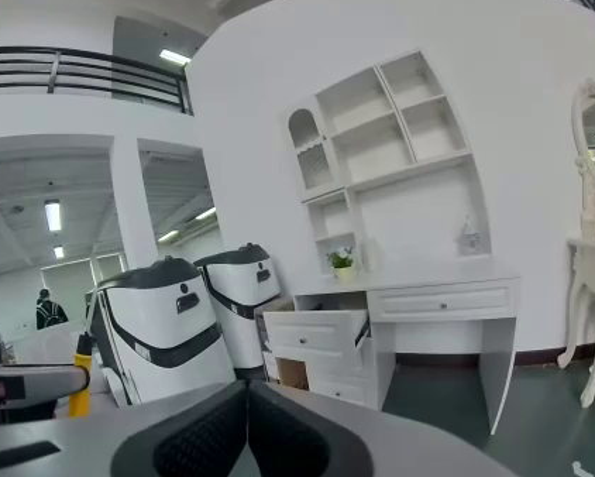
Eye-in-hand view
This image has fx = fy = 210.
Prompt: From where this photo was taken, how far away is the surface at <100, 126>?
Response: Its depth is about 133.5 centimetres.

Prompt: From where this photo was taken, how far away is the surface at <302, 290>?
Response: Its depth is about 110.1 centimetres.

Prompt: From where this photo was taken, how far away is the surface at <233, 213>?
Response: Its depth is about 208.5 centimetres.

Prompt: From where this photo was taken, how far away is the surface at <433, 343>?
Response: Its depth is about 127.0 centimetres.

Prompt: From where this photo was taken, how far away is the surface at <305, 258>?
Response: Its depth is about 171.1 centimetres.

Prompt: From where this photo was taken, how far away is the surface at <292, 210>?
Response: Its depth is about 174.3 centimetres.

